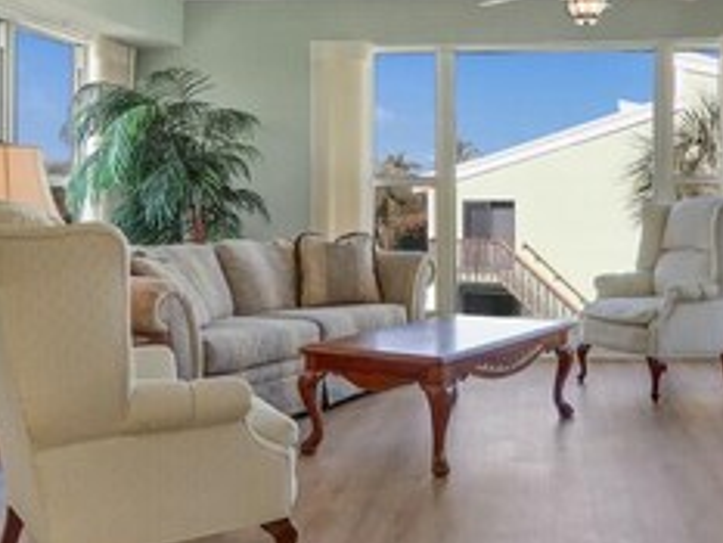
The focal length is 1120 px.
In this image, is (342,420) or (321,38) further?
(321,38)

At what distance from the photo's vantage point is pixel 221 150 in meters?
6.68

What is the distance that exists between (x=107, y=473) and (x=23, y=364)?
0.35 metres

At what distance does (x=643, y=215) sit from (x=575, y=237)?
817 mm

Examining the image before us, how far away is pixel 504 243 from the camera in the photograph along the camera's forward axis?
7.50 m

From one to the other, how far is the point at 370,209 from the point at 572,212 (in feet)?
4.39

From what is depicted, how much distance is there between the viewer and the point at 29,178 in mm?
4287

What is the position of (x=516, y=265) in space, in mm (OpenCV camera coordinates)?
(1044, -49, 7492)

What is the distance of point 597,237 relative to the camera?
7.36m

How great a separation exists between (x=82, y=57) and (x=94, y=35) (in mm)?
149

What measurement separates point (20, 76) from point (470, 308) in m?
3.29

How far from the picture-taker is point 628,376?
657 cm

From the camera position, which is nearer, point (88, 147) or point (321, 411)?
point (321, 411)

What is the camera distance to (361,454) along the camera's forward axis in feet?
15.7

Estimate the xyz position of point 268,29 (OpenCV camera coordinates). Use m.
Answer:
(-0.61, -1.61, 7.41)

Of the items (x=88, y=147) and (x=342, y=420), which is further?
(x=88, y=147)

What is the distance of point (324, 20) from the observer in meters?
7.39

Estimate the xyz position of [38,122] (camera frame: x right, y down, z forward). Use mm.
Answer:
(-1713, -815, 6187)

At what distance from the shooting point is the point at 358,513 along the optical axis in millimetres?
3930

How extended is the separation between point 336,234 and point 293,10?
1.52 m

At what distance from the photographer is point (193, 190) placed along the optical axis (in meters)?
6.37
